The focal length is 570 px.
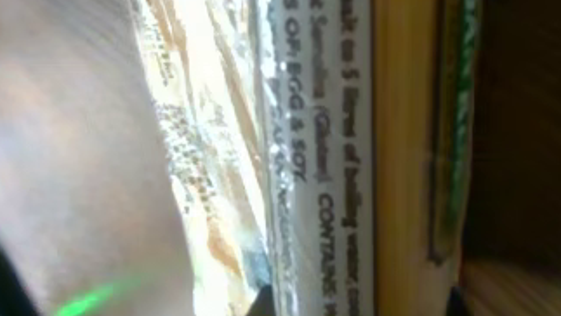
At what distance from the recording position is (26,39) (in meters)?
0.278

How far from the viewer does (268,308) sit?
7.3 cm

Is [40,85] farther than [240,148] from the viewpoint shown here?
Yes

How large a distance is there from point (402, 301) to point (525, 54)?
46 mm

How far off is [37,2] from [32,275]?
26.0 centimetres

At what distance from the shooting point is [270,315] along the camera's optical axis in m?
0.072

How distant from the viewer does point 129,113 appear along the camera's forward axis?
0.211 metres

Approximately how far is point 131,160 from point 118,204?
34 millimetres

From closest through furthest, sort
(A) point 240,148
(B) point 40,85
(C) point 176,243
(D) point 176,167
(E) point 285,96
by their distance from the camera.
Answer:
(E) point 285,96 → (A) point 240,148 → (D) point 176,167 → (C) point 176,243 → (B) point 40,85

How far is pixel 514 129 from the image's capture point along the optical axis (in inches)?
3.52

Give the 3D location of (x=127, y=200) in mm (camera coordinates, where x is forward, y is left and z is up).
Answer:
(240, 61, -17)

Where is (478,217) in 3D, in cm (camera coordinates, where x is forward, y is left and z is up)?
(10.2, -3.7, -1.1)

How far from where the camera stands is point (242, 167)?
143mm

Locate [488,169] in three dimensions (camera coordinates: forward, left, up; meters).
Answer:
(0.096, -0.037, -0.002)

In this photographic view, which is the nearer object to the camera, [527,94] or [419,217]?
[419,217]

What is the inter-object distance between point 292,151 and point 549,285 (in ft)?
0.207

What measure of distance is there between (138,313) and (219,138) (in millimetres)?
160

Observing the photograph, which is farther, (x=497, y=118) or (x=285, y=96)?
(x=497, y=118)

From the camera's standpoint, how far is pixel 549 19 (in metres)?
0.078

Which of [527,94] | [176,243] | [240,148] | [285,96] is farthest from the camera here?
[176,243]

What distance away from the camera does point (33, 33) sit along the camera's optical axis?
266 millimetres

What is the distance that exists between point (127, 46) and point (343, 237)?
153mm

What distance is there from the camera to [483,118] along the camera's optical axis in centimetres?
9.3
